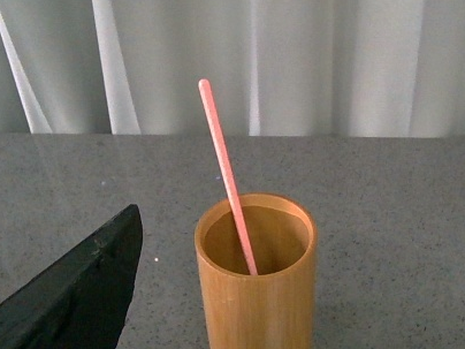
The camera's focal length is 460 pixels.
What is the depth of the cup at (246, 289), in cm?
30.8
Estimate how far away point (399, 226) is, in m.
0.496
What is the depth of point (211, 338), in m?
0.331
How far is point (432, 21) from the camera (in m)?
0.563
